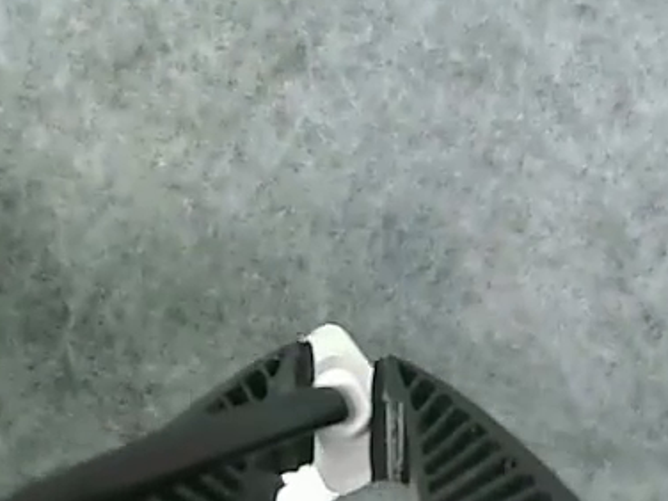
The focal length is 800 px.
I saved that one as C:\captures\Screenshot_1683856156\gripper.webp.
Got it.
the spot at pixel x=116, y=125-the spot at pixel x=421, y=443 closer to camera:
spot at pixel x=421, y=443
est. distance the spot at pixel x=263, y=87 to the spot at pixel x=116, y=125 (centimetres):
4
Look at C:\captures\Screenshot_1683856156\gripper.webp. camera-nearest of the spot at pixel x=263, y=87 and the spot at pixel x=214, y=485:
spot at pixel x=214, y=485
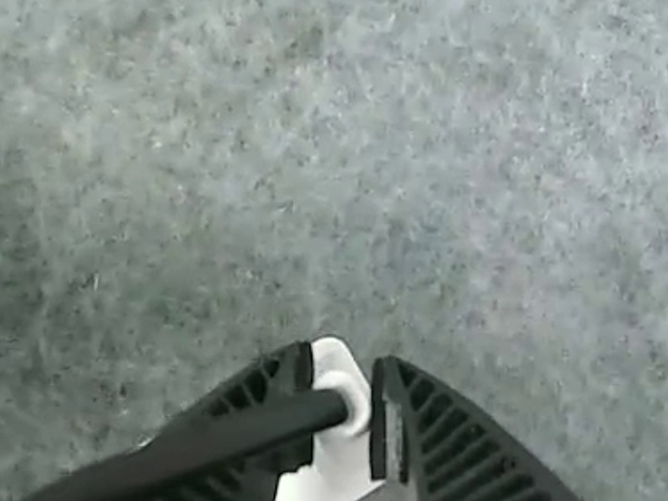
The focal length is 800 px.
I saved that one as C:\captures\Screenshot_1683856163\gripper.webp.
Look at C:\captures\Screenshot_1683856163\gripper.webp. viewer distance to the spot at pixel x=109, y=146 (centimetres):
19
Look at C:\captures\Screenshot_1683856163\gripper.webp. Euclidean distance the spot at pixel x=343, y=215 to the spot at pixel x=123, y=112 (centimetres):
6
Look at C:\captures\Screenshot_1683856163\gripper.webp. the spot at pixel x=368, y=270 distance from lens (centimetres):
19
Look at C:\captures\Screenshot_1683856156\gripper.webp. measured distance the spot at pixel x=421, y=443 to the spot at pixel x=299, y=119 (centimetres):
11
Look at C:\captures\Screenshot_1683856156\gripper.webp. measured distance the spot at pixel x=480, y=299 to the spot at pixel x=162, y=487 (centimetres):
12
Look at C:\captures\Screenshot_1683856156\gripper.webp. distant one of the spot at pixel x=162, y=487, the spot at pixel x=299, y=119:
spot at pixel x=299, y=119
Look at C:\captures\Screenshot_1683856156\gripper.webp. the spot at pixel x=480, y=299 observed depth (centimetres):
20
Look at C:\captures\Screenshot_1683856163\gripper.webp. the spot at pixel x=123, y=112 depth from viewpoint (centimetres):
19
